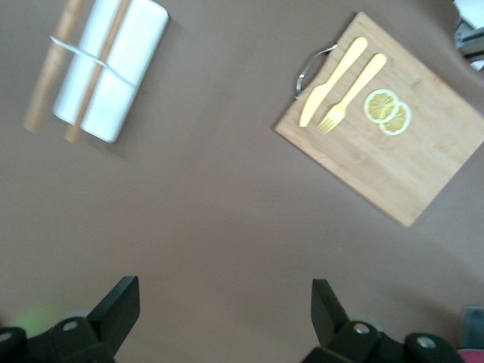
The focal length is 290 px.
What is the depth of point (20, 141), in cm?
51.3
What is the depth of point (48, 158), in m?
0.522
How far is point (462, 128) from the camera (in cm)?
53.7
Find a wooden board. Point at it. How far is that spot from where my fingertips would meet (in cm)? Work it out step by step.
Where the fingertips would meet: pixel (226, 295), depth ≈ 16.4 cm
Wooden board: pixel (398, 172), depth ≈ 54.9 cm
Forward = object depth - fingertip depth = 54.9 - 16.4 = 38.5 cm
Right of the fingertips ≈ 30.1 cm
Down from the fingertips ≈ -8.6 cm
Total distance = √(forward² + right² + down²) = √(38.5² + 30.1² + (-8.6)²) = 49.6 cm
